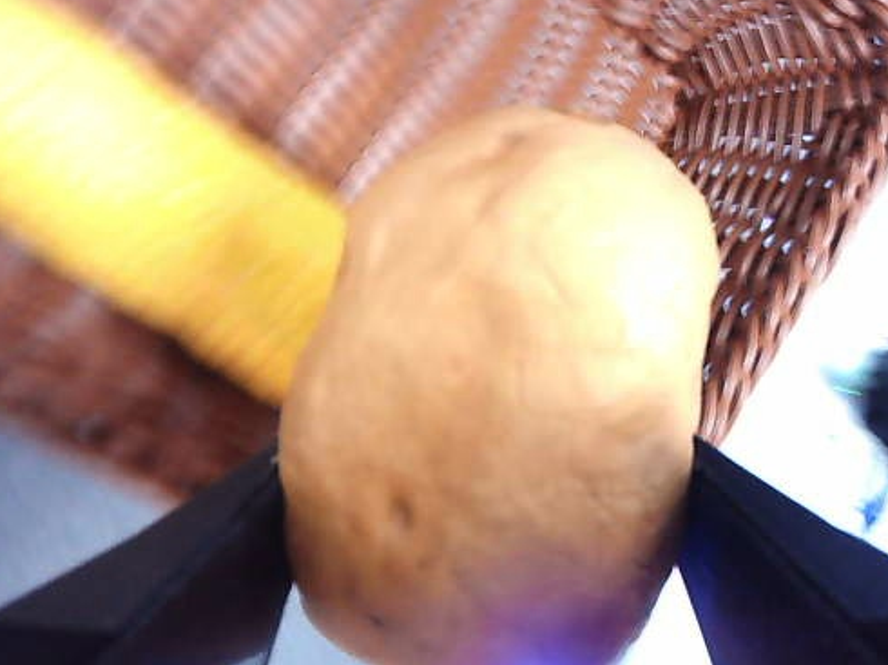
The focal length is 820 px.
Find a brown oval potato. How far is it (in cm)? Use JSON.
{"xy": [493, 406], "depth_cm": 9.3}
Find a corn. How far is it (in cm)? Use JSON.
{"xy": [42, 127], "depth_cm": 20.7}
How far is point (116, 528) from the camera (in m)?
0.27
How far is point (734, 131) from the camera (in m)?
0.28
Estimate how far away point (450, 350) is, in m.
0.10
